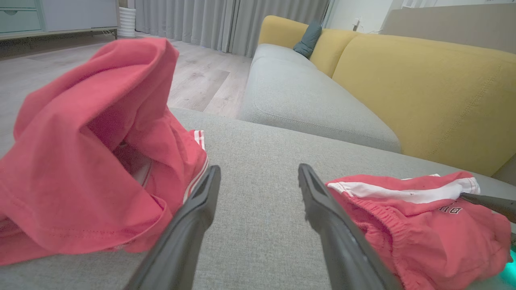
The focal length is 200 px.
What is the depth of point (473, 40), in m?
0.818
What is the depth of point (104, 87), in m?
0.122
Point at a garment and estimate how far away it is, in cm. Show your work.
Position in the image: (97, 126)
Opposite edges: (89, 60), (107, 250)
Span in the image = √((107 - 89)² + (250 - 60)²) = 191 px
Physical span ≈ 13.9 cm
Depth = focal length · physical span / span in the image = 200 · 13.9 / 191 = 14.6 cm
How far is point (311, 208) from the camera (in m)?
0.081
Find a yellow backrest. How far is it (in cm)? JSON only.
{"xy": [436, 85], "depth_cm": 62.9}
